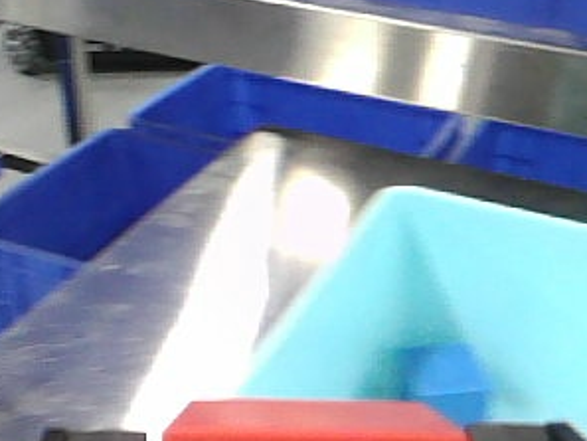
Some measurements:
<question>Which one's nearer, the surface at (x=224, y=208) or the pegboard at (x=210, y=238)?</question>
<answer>Pegboard not visible</answer>
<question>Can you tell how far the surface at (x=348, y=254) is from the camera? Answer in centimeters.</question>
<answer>42.3</answer>
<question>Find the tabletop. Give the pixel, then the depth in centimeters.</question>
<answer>(x=8, y=400), 47.9 cm</answer>
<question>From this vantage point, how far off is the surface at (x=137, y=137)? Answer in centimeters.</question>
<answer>129.2</answer>
